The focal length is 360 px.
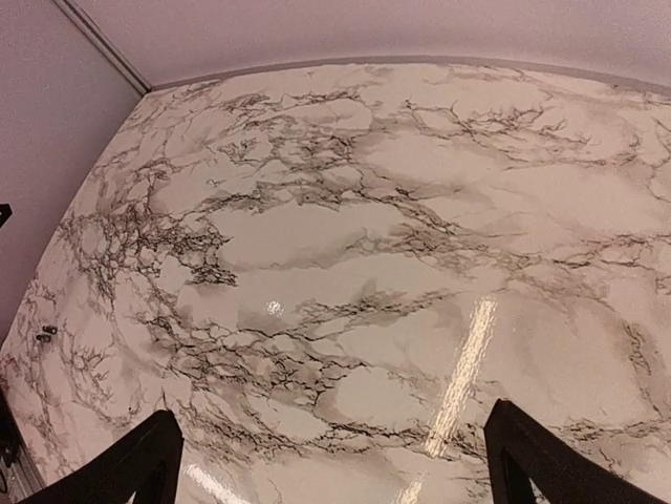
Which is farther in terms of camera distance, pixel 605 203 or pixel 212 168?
pixel 212 168

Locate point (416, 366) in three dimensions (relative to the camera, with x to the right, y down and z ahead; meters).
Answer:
(0.064, 0.084, 0.243)

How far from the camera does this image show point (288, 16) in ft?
1.465

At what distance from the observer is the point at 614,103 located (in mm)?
264

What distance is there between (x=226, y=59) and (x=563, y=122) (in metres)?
0.557

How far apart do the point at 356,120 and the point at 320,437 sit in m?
0.315

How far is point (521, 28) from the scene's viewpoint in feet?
1.033

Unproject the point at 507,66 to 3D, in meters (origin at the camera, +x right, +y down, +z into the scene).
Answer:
(0.205, -0.206, 0.338)

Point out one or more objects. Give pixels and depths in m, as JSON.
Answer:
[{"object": "batteries", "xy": [45, 334], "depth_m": 0.456}]

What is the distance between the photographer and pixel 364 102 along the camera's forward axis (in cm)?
39.2

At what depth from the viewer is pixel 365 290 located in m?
0.287

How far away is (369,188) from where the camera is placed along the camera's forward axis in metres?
0.331

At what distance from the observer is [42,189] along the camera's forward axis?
61.1 centimetres

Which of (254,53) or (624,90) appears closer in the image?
(624,90)

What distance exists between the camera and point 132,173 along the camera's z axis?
0.545 meters

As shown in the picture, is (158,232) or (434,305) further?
(158,232)

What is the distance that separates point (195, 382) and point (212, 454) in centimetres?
7.0

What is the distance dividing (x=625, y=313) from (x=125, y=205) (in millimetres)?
627
